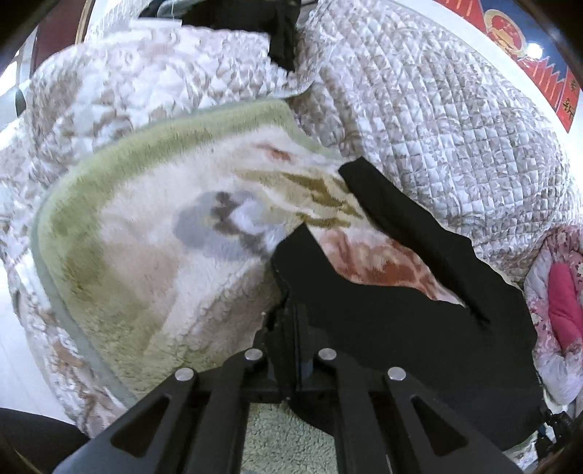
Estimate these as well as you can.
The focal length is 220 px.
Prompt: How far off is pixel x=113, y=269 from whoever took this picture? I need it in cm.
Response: about 11.8 cm

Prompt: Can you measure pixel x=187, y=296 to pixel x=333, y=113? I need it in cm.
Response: about 44.2 cm

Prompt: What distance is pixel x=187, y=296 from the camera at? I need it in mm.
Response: about 127 mm

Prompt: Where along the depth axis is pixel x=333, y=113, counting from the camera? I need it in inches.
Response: about 15.6 in

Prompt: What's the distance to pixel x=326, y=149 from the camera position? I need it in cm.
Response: about 40.1 cm

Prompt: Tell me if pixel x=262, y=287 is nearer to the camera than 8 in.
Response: yes

